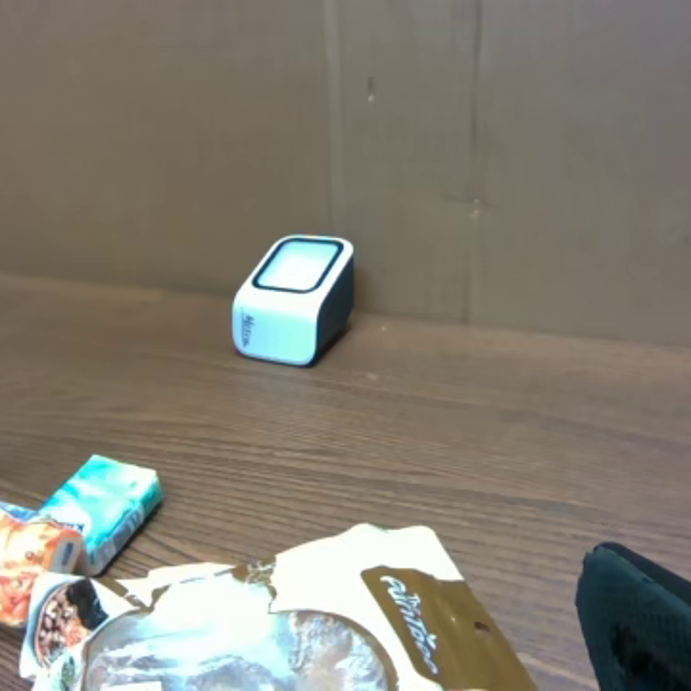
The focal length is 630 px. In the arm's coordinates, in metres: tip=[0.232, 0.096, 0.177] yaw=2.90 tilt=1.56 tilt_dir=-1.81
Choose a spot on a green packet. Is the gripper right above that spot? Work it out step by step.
Green packet: pixel (108, 498)
Where the gripper would land: below the picture
Offset right in the picture ≈ -0.120 m
Offset up in the picture ≈ 0.230 m
Picture right, in the arm's axes = (cos(yaw), sin(yaw)) = (cos(2.90), sin(2.90)) = (-0.971, 0.239)
Picture up, in the arm's axes = (-sin(yaw), cos(yaw)) = (-0.239, -0.971)
Move = offset right × picture right + offset up × picture up = -0.120 × (-0.971, 0.239) + 0.230 × (-0.239, -0.971) = (0.062, -0.252) m
Target = tip + move = (0.232, 0.096) + (0.062, -0.252) = (0.294, -0.156) m
Length of the move = √(0.062² + (-0.252)²) = 0.260 m
Lined up (within 0.02 m)? 0.260 ≥ 0.02, so no
